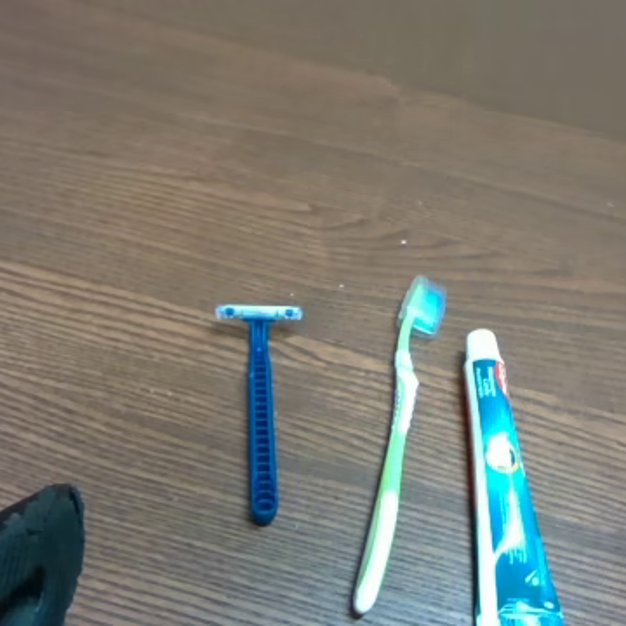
end effector tip to the razor @ x=261, y=315 distance (centimeters)	20.7
